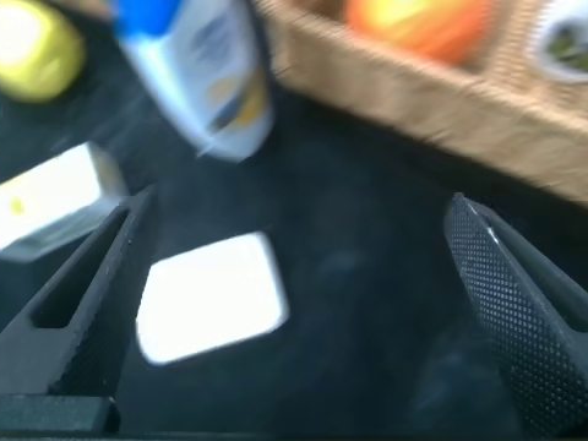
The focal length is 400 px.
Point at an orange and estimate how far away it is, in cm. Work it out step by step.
Location: (435, 28)
Edge pixels: (357, 31), (484, 31)
Size in pixels = 484 - 357 = 127 px
Actual size ≈ 6.8 cm
Depth = focal length × actual size / size in pixels = 400 × 6.8 / 127 = 21.4 cm
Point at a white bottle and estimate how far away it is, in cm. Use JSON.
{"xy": [184, 37], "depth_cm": 16.2}
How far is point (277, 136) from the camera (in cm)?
27.7
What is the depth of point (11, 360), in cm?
7.2
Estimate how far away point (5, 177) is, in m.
0.307
